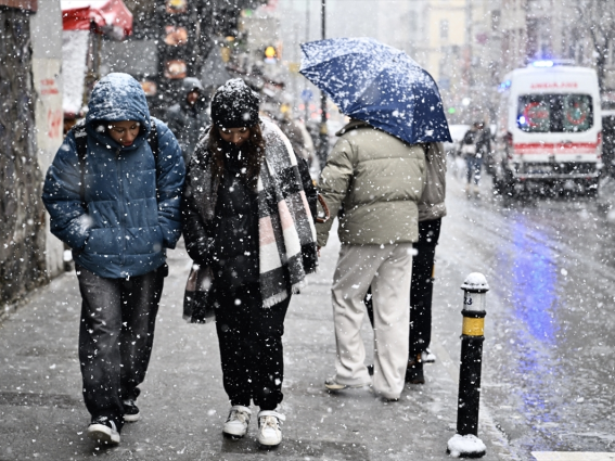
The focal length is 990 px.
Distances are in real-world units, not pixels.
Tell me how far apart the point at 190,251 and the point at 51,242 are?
5251 mm

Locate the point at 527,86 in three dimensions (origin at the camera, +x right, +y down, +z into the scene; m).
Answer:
(5.50, -3.60, 24.82)

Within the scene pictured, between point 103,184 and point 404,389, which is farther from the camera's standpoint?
point 404,389

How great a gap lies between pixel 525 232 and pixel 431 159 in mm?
10153

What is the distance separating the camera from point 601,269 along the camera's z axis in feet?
39.7

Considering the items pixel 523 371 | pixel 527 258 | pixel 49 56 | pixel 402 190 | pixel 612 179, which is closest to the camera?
pixel 402 190

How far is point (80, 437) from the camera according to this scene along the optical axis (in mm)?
5190

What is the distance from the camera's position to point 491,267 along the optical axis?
1213cm

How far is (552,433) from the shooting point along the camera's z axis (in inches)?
228

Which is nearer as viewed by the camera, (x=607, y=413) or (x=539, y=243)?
(x=607, y=413)

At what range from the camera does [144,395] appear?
6.04m

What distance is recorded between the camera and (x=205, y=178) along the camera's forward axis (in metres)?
5.00

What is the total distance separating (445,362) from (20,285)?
150 inches

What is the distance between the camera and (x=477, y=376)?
16.8 ft

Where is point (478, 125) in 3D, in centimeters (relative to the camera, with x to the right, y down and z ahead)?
(448, -275, 2598)

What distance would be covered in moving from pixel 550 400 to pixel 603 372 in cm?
89

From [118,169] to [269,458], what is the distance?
5.36 ft

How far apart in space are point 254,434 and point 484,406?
1.67m

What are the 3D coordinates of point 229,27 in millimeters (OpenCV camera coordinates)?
(-2308, -5994, 29235)

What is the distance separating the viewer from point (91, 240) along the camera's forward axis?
4.91 m

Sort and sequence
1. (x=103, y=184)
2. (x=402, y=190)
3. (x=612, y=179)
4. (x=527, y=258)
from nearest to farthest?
(x=103, y=184) < (x=402, y=190) < (x=527, y=258) < (x=612, y=179)

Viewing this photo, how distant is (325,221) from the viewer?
18.7 feet
